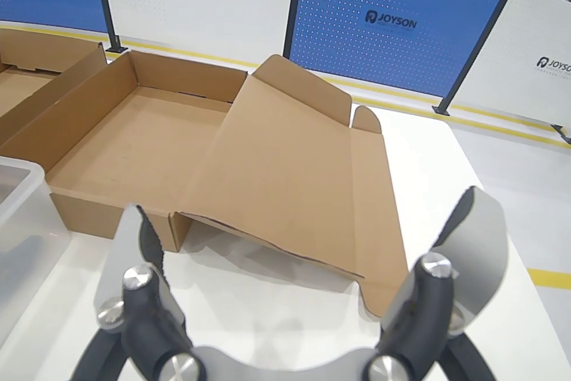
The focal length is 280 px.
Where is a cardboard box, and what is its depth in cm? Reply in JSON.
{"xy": [262, 156], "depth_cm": 35.4}
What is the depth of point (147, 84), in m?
0.504
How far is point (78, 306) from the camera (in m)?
0.248
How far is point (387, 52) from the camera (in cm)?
226.0
